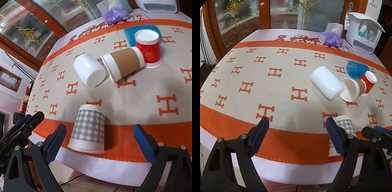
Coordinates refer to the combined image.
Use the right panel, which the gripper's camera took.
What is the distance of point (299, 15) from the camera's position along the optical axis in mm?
526

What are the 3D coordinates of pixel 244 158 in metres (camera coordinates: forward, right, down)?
(0.048, -0.039, 0.048)

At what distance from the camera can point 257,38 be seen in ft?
1.587

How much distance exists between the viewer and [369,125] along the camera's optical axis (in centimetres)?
21.5

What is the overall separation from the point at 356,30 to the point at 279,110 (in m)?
0.696

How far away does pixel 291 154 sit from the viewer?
0.175 meters

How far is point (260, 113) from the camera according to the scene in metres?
0.223

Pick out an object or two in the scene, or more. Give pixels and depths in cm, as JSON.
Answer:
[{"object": "cup", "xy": [344, 124], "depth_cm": 16.4}, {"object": "purple tissue pack", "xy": [329, 39], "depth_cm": 43.4}, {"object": "white appliance", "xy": [362, 32], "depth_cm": 39.9}]

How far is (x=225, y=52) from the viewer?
83.4 centimetres

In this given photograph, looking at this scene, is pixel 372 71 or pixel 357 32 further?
pixel 357 32

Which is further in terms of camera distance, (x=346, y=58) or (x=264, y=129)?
(x=346, y=58)

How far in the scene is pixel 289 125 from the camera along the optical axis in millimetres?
214

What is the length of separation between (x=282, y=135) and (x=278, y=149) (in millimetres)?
35

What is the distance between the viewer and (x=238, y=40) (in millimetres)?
1090

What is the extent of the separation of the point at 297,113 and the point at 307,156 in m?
0.114

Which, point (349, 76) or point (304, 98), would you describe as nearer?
point (304, 98)

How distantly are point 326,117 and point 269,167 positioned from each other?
7.59 inches

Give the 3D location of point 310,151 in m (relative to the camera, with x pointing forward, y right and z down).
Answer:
(0.181, 0.033, 0.130)
